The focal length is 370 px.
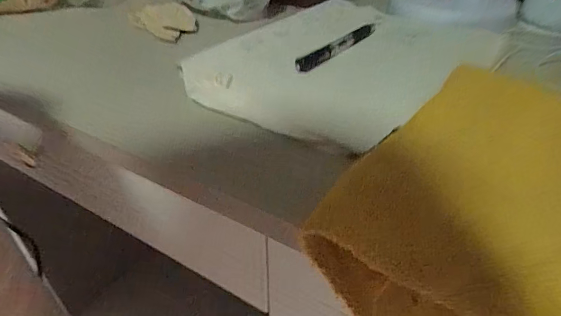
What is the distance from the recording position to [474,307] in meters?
0.140

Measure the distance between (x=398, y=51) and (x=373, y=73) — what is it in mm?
35

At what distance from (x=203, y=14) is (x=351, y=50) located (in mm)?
209

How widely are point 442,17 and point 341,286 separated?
349 mm

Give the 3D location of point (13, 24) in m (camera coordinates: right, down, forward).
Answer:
(-0.340, -0.170, 0.470)

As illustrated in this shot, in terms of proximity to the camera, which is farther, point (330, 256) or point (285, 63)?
point (285, 63)

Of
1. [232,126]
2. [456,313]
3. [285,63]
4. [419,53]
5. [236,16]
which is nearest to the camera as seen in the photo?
[456,313]

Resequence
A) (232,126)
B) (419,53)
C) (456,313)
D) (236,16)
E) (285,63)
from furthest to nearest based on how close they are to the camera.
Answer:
(236,16), (419,53), (285,63), (232,126), (456,313)

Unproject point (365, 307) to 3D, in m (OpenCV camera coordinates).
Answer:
(0.038, 0.067, 0.165)

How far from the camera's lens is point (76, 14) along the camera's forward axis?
1.636 feet

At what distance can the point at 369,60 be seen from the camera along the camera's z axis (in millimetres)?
392

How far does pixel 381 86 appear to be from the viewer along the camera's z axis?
428 mm

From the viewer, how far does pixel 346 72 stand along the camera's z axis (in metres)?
0.382

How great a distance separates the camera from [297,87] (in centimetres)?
39.2

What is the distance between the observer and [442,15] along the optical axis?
0.402 m

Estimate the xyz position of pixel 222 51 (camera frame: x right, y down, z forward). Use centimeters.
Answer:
(-5.5, -10.0, 34.7)

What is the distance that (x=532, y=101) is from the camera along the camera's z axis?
1.796 feet

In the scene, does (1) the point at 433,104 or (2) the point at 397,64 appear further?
(2) the point at 397,64

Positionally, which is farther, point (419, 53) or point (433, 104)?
point (419, 53)

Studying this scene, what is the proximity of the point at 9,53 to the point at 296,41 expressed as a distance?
385mm

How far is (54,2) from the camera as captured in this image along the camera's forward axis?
482 mm

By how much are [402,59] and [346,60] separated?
79mm
